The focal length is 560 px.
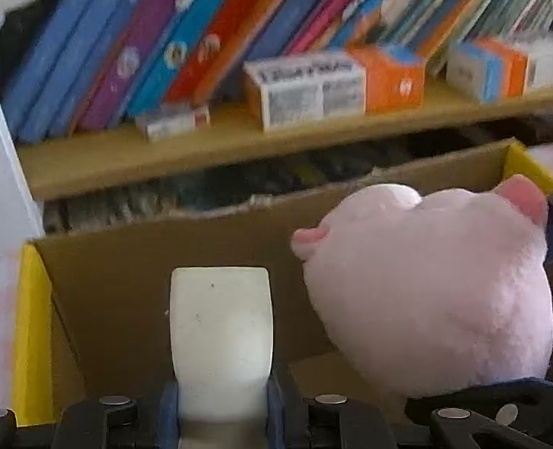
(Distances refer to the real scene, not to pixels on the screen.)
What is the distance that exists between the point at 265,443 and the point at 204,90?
36.7 cm

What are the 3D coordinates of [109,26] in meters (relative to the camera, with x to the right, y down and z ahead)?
(-0.130, -0.159, 0.415)

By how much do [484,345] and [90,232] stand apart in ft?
0.525

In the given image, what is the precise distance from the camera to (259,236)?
25.0 cm

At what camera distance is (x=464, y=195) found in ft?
0.570

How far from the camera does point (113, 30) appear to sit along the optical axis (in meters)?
0.417

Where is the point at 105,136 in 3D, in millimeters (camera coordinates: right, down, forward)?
(-140, -73, 448)

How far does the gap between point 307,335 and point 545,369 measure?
0.507 ft

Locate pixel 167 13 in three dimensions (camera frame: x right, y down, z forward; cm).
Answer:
(-8.5, -16.8, 42.1)

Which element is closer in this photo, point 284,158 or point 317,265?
point 317,265

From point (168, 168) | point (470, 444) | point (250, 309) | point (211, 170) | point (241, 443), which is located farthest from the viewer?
point (211, 170)

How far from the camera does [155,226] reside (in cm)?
23.3

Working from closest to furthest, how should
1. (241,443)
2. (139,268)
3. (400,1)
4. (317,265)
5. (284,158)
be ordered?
(241,443)
(317,265)
(139,268)
(400,1)
(284,158)

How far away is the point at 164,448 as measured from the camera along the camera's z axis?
0.316 feet

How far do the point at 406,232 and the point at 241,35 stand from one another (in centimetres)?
31.7

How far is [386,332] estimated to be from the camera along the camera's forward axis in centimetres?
17.0

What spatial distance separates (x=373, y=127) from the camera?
456 mm

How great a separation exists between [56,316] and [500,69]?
0.417 meters

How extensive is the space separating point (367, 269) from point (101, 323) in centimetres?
13.6

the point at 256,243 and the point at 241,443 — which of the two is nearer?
the point at 241,443

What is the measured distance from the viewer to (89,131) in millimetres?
457

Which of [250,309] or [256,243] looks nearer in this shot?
[250,309]

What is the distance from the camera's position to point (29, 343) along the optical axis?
17.7cm
